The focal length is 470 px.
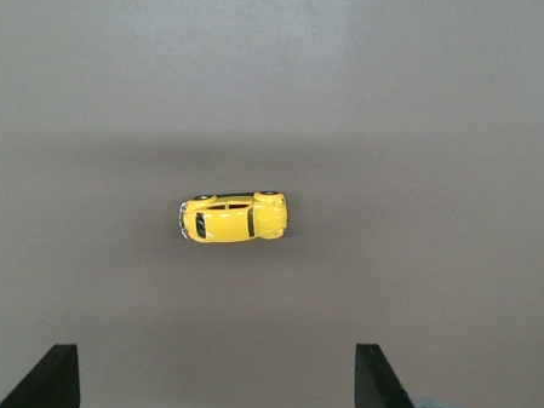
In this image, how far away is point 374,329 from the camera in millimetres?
544

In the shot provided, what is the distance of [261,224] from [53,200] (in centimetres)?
21.8

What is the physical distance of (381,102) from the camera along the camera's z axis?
18.65 inches

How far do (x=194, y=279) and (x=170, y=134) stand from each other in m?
0.159

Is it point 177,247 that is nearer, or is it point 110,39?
point 110,39

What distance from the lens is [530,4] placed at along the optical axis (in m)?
0.456

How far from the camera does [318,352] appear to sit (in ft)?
1.796

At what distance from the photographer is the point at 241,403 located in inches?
22.03

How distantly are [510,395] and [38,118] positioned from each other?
0.616m

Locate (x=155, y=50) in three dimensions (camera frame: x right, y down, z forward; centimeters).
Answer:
(-11.4, -15.0, 44.5)

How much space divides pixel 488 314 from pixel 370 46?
32.8 cm

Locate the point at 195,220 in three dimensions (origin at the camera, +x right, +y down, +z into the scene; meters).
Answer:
(-0.076, 0.016, 0.464)

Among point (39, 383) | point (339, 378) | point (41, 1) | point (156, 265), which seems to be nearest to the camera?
point (39, 383)

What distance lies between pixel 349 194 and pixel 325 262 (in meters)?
0.079

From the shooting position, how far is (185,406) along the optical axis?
55.6 cm

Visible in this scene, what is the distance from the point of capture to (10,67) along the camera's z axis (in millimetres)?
439

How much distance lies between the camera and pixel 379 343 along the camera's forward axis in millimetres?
548

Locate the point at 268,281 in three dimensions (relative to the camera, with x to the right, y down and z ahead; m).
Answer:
(-0.005, 0.084, 0.520)

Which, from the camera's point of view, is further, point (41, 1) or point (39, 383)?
point (41, 1)

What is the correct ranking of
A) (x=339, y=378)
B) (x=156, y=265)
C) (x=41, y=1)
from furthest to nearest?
1. (x=339, y=378)
2. (x=156, y=265)
3. (x=41, y=1)

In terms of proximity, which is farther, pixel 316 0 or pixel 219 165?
pixel 219 165

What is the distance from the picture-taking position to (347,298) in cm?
53.1

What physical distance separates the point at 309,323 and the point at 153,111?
28.7 cm
